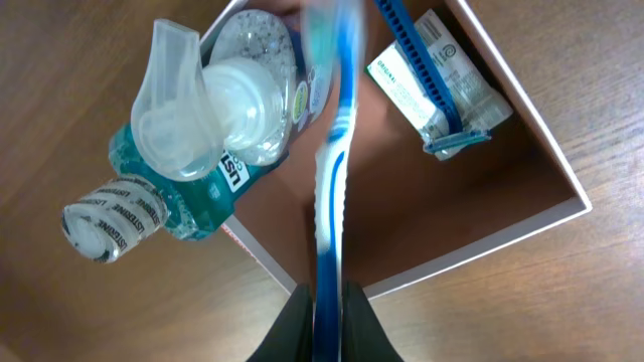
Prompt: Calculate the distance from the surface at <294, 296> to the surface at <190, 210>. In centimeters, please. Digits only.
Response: 11.5

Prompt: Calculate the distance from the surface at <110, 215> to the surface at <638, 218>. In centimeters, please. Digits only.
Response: 34.1

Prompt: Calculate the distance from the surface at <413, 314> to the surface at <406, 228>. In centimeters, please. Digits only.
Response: 12.2

